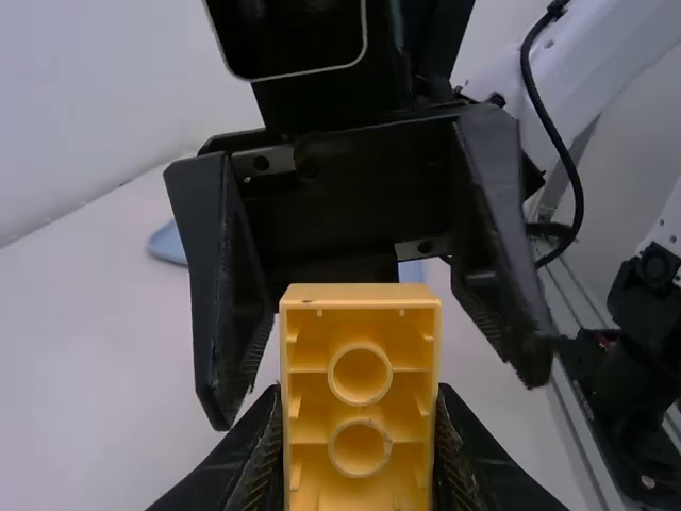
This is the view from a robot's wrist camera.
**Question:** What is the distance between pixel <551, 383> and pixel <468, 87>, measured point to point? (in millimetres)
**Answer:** Close to 375 millimetres.

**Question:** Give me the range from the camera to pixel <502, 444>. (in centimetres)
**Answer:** 40 centimetres or so.

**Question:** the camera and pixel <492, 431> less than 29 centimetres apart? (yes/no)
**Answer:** No.

